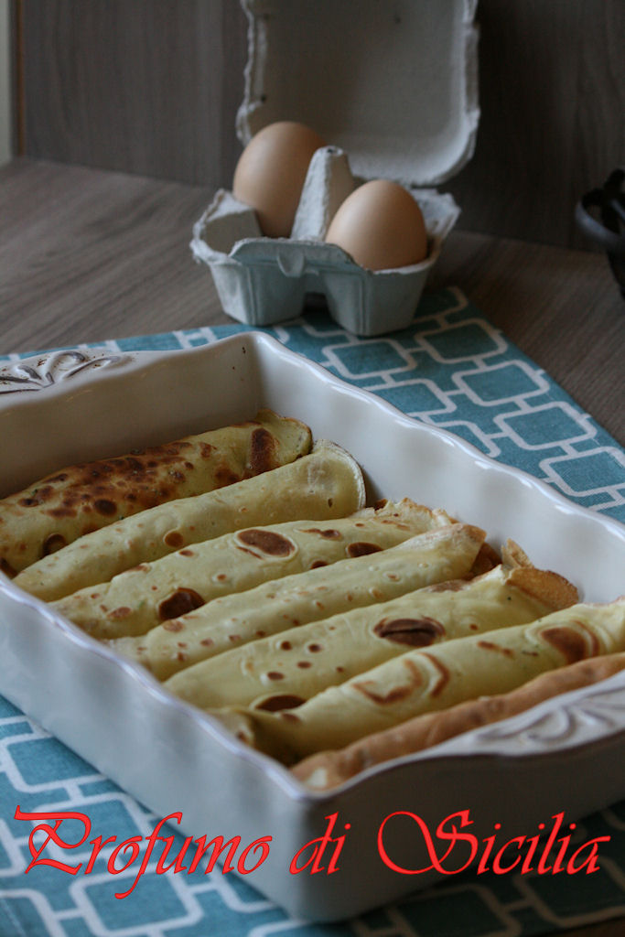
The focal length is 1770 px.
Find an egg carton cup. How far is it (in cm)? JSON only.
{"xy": [310, 259], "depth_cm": 70.2}
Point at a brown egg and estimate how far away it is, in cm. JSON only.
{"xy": [275, 173], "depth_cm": 76.7}
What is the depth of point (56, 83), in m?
0.924
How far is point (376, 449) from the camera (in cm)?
57.2
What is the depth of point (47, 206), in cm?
87.9
